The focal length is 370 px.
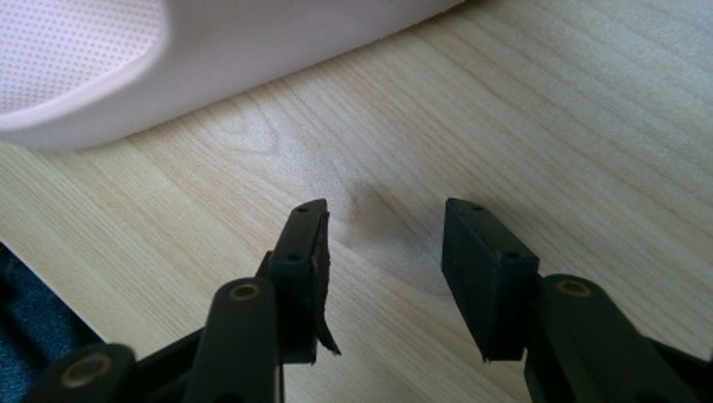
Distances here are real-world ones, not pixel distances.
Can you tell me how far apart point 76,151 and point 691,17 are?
20.6cm

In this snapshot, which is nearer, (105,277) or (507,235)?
(507,235)

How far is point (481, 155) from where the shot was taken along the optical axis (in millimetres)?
109

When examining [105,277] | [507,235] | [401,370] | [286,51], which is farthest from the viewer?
[105,277]

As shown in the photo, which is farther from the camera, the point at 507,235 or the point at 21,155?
the point at 21,155

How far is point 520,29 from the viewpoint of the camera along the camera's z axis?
0.333 feet

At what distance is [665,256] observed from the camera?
0.329ft

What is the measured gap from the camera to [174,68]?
0.321ft

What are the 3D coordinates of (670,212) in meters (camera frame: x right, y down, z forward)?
(0.085, 0.003, 0.099)

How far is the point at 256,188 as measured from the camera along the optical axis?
0.423ft

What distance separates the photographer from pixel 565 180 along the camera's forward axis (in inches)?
4.10

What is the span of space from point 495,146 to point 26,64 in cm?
14.2

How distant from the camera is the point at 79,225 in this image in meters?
0.152

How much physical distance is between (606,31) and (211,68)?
0.351 ft

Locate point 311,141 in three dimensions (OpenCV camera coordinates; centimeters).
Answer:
(-1.5, -2.0, 12.2)

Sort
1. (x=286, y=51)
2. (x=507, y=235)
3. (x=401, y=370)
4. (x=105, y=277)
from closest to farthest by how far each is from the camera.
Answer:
(x=507, y=235), (x=286, y=51), (x=401, y=370), (x=105, y=277)

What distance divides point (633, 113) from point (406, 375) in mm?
105

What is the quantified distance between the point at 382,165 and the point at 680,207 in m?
0.082

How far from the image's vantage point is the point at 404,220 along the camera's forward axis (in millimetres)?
118

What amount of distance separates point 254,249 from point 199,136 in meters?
0.045

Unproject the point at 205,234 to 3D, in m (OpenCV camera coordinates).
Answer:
(-0.056, 0.012, 0.137)

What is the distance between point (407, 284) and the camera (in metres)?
0.120

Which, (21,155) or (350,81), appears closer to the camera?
(350,81)
